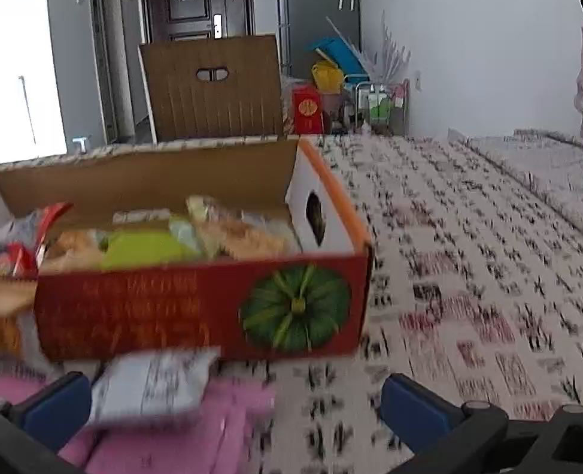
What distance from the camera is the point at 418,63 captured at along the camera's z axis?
1.835 meters

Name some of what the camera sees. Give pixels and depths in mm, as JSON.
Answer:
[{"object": "white packet", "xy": [153, 388], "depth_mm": 175}]

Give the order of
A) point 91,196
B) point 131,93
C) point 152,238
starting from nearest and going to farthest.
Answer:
point 152,238, point 91,196, point 131,93

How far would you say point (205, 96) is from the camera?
1192 millimetres

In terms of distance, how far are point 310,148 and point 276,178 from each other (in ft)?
0.196

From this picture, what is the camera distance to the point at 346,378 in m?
0.235

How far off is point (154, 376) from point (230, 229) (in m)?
0.116

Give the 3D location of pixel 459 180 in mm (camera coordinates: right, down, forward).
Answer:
(215, -73, 538)

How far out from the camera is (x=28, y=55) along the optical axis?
230.3 cm

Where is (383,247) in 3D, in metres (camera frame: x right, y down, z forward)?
(0.079, 0.008, 0.374)

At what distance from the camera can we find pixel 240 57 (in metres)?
1.208

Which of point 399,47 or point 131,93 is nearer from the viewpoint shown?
point 399,47

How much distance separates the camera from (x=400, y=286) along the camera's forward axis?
0.318 meters

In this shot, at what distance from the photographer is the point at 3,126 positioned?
2.471 m

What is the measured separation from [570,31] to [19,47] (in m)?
2.864

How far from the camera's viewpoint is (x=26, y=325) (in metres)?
0.194

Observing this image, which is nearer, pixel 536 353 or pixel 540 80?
pixel 536 353

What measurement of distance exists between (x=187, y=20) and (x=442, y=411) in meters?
4.927
